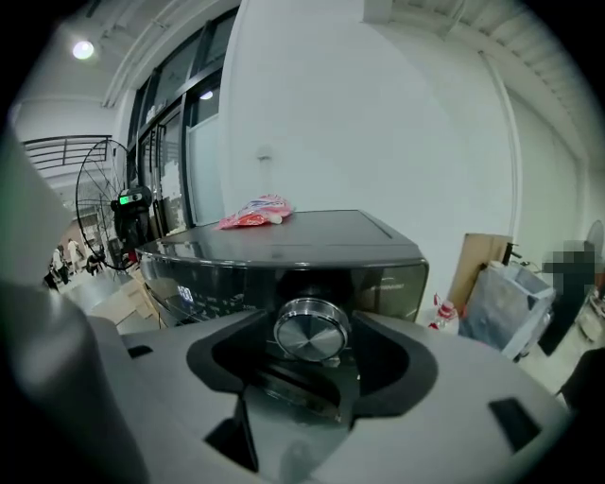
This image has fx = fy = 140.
Estimate how far pixel column 402, row 205 lies from pixel column 236, row 272 in the physical scene.
(A) 606 millimeters
(B) 411 millimeters
(C) 895 millimeters
(D) 1320 millimeters
=> (C) 895 millimeters
What depth would a depth sensor at the camera report for pixel column 233, row 223?
(A) 350 millimeters
(B) 663 millimeters
=> (A) 350 millimeters
Find the depth of pixel column 402, row 205.
(A) 715 millimeters
(B) 1388 millimeters
=> (A) 715 millimeters
From this vantage point, how far off is pixel column 248, row 266?
(A) 161 millimeters
(B) 110 millimeters
=> (B) 110 millimeters
need distance pixel column 183, row 165 to pixel column 233, row 223
(A) 1066 millimeters
(B) 3024 millimeters
(C) 633 millimeters
(D) 1796 millimeters
=> (D) 1796 millimeters
Depth of pixel column 236, row 272 from the viewer?
(A) 53 millimeters
(B) 112 millimeters
=> (B) 112 millimeters
How far is pixel column 248, row 266 from pixel column 306, row 116?
(A) 435 millimeters
(B) 90 millimeters
(C) 954 millimeters
(D) 198 millimeters
=> (C) 954 millimeters
How far into the scene is pixel column 306, row 116, counting from the camera?
(A) 3438 millimeters
(B) 1169 millimeters
(C) 682 millimeters
(D) 2005 millimeters
=> (C) 682 millimeters
